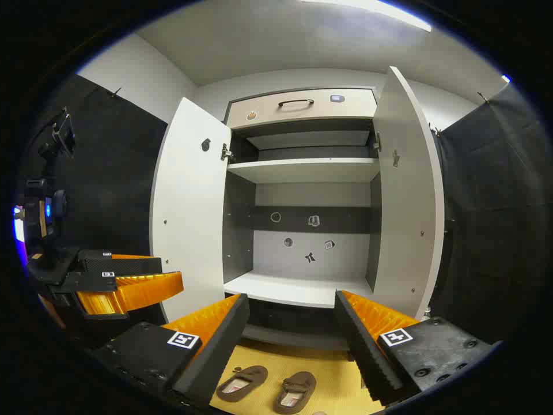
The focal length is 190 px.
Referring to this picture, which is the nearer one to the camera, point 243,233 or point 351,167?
point 351,167

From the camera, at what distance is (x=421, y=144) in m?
0.190

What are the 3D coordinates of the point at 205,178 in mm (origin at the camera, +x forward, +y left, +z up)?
(485, 198, 93)

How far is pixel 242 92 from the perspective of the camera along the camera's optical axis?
5.582ft

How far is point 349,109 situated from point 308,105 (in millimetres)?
137

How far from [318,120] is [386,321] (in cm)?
59.9

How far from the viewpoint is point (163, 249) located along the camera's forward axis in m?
0.328

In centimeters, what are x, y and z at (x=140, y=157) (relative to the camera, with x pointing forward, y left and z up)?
(82.4, 80.1, 33.8)

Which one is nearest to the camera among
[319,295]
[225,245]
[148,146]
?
[319,295]

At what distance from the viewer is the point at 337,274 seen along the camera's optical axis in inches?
27.43

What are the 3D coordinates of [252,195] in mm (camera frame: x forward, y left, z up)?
(806, 108, 62)

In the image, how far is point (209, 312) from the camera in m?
0.108

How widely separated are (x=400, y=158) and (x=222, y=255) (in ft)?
1.879

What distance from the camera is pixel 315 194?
0.766m

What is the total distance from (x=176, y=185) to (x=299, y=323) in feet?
2.136

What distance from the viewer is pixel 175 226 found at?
0.374 metres

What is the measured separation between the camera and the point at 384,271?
354mm

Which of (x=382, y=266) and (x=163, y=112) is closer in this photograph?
(x=382, y=266)

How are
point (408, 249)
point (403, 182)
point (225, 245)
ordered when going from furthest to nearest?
1. point (225, 245)
2. point (403, 182)
3. point (408, 249)

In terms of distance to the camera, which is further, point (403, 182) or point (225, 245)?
point (225, 245)

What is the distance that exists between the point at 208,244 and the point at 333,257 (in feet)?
1.633

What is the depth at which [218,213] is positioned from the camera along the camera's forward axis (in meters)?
0.543

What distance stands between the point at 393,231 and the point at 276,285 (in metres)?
0.443
